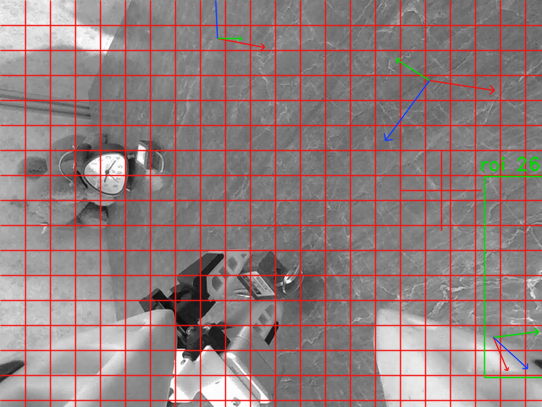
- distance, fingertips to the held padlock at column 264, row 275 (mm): 180
